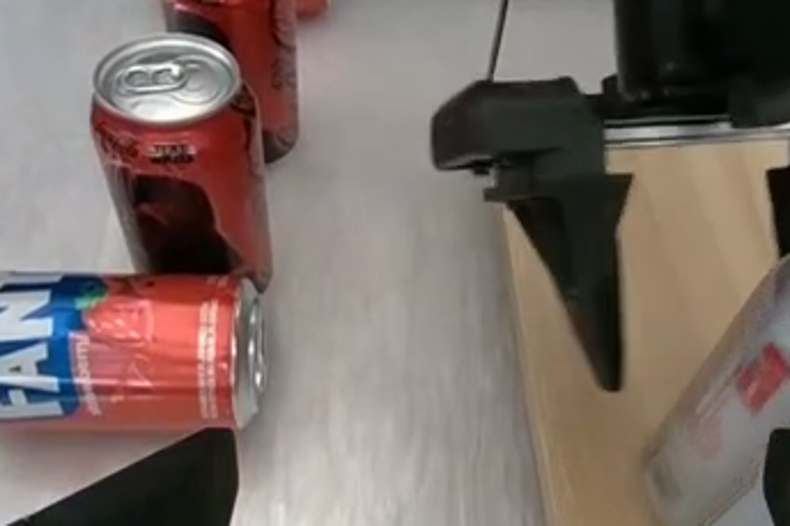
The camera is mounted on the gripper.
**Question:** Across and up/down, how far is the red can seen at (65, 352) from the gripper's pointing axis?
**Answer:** left: 5.8 inches; down: 1.9 inches

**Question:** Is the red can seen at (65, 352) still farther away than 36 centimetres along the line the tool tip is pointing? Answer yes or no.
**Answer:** no

